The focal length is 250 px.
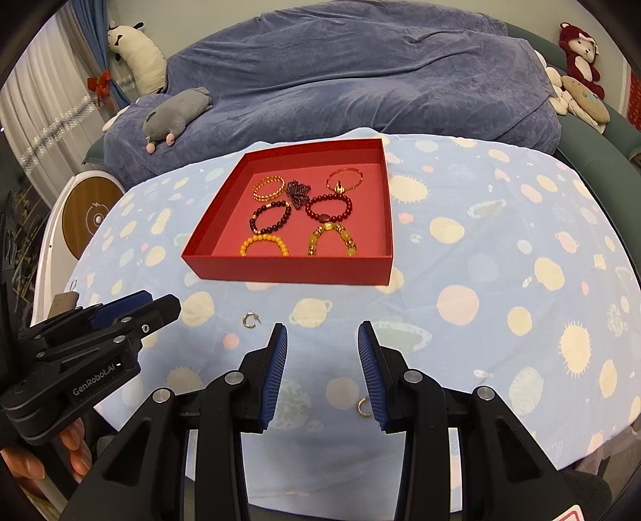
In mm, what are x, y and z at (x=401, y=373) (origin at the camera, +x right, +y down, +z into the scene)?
(28, 37, 79)

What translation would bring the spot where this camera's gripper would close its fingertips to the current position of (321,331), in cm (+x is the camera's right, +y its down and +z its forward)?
(-0.1, 2.4, 11.0)

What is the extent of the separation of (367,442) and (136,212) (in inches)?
25.77

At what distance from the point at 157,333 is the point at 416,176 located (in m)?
0.44

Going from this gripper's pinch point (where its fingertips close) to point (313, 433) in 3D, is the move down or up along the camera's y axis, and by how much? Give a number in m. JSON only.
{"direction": "down", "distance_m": 0.106}

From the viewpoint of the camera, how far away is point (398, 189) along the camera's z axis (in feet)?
1.10

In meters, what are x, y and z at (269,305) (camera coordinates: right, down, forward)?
(-0.057, 0.039, 0.266)

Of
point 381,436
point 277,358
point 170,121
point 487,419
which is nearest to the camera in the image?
point 487,419

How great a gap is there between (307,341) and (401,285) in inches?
4.44

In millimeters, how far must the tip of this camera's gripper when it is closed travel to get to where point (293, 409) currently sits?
117

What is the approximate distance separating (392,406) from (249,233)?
0.31 m

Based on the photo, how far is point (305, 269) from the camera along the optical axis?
0.814ft

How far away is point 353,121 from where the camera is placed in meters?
0.77

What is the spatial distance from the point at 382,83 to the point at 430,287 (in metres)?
1.01

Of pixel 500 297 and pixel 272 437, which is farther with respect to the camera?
pixel 500 297

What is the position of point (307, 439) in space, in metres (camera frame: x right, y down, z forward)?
(-0.012, 0.148, 0.180)

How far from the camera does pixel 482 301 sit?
22.1 centimetres

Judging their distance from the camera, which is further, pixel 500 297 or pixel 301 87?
pixel 301 87

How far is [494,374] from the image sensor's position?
0.577 ft

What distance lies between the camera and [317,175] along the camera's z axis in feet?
1.28

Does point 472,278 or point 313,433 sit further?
point 472,278

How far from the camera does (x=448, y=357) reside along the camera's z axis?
19.9cm

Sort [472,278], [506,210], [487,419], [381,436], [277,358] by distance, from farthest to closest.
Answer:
[506,210]
[472,278]
[381,436]
[277,358]
[487,419]

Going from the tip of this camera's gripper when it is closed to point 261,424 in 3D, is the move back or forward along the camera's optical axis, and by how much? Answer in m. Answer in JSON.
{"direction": "back", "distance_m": 0.068}

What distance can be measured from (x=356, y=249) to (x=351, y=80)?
1028mm

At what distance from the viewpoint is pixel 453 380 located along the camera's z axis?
0.18m

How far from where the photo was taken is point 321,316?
24.8cm
